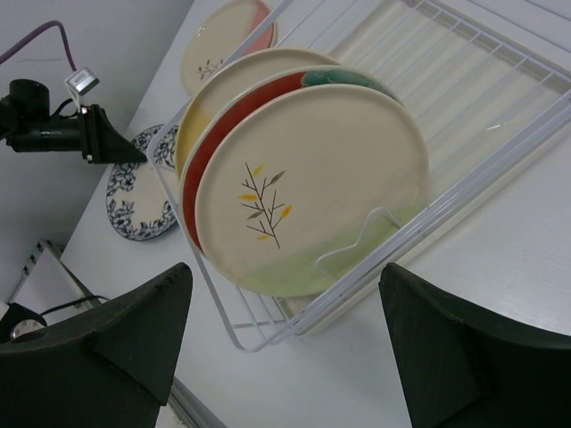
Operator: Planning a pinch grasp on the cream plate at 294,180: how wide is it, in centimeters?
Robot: Probably around 19.9 cm.
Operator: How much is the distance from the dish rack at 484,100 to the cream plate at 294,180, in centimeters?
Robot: Straight line: 24.7 cm.
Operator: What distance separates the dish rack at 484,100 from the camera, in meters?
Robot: Roughly 0.375 m from the viewpoint.
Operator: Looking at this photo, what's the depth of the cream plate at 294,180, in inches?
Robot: Approximately 11.1 in.
